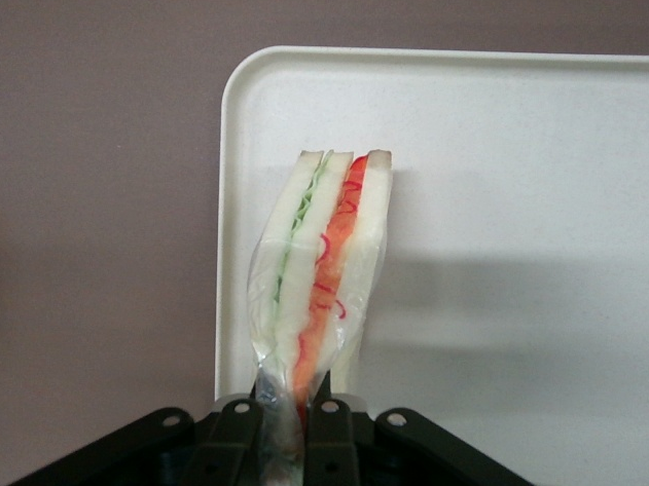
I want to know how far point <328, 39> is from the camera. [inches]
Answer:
9.0 inches
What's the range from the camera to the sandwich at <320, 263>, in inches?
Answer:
6.0 inches
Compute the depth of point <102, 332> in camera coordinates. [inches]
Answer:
10.6 inches
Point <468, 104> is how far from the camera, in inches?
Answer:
8.7 inches
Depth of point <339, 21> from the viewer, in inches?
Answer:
8.9 inches
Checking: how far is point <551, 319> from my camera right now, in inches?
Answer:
9.0 inches
